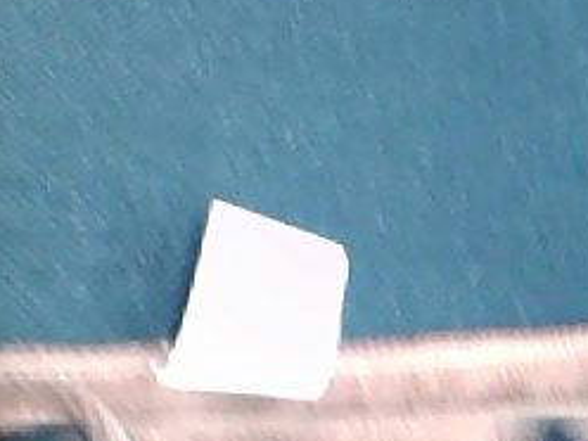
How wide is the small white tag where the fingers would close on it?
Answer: Approximately 3.0 cm
